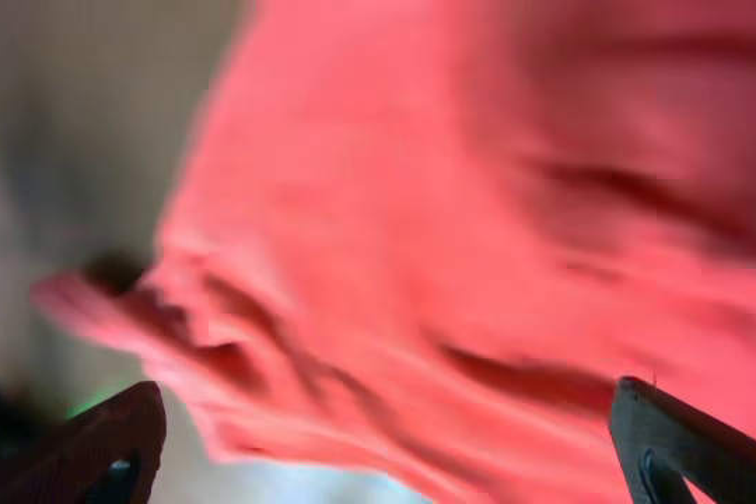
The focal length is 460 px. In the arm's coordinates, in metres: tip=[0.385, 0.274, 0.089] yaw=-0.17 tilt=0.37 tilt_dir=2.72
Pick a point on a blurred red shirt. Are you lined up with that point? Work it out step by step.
Blurred red shirt: pixel (501, 210)
Spot straight below the gripper: (472, 262)
Error right in the image ≈ 0.010 m
Error up in the image ≈ 0.022 m
Image right, in the arm's axes = (cos(yaw), sin(yaw)) = (cos(-0.17), sin(-0.17)) = (0.986, -0.169)
Image up, in the arm's axes = (-sin(yaw), cos(yaw)) = (0.169, 0.986)
Move = error right × image right + error up × image up = 0.010 × (0.986, -0.169) + 0.022 × (0.169, 0.986) = (0.014, 0.020) m
Goal = tip + move = (0.385, 0.274) + (0.014, 0.020) = (0.399, 0.294) m
Length of the move = √(0.014² + 0.020²) = 0.024 m
Lined up (within 0.02 m)? 0.024 ≥ 0.02, so no
